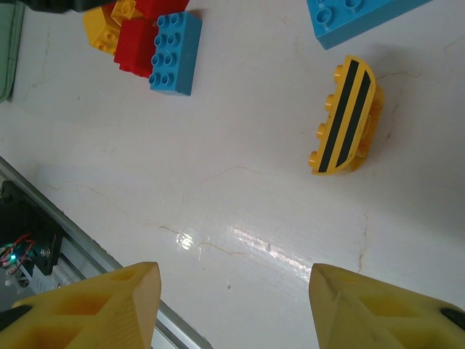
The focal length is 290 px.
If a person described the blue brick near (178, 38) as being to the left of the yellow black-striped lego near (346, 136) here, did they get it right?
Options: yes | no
yes

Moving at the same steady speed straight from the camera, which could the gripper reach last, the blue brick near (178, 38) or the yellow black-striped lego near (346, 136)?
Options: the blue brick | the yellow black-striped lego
the blue brick

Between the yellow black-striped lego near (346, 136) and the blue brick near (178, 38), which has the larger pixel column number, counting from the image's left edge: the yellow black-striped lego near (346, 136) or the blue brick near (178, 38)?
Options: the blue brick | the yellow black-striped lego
the yellow black-striped lego

